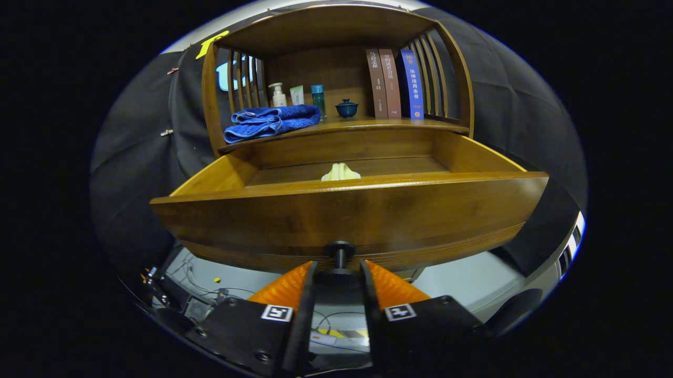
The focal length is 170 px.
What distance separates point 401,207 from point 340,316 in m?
0.510

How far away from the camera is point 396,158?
40.4 cm

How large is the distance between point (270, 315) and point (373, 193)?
10.8 centimetres

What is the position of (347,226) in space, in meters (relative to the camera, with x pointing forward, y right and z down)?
(0.136, 0.006, 0.027)

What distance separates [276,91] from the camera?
0.422 m

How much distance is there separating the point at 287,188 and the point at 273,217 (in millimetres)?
32

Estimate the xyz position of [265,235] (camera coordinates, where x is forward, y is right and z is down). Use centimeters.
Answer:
(14.6, -7.0, 4.2)

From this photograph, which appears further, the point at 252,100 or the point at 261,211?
the point at 252,100

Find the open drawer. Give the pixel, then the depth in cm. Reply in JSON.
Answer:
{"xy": [347, 210], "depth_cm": 12.7}

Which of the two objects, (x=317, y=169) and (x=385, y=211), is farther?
(x=317, y=169)

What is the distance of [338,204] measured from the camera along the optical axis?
125 mm

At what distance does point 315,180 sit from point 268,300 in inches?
11.44

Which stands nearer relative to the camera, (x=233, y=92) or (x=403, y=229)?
(x=403, y=229)

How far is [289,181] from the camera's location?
0.358 m

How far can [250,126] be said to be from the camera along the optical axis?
0.934 feet

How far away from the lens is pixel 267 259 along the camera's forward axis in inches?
6.47

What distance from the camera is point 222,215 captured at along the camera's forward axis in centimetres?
13.7

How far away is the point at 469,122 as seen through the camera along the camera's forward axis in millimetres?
235
